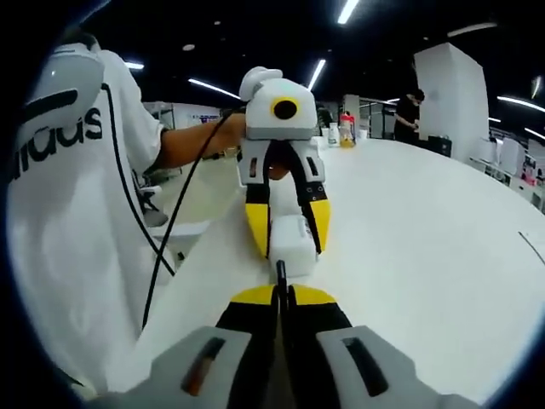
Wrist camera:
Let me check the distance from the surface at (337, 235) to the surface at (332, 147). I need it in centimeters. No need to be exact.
The distance is about 77 cm.

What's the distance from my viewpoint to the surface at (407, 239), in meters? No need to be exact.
Roughly 0.18 m.

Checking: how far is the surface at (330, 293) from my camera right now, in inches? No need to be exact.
5 in from the camera.

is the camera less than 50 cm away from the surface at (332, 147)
no

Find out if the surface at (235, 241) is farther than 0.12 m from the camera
yes

